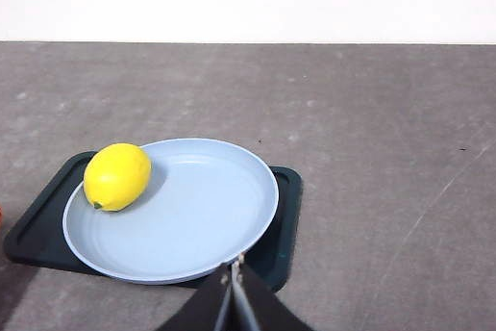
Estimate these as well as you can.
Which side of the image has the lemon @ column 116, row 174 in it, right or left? left
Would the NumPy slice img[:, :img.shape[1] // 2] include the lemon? yes
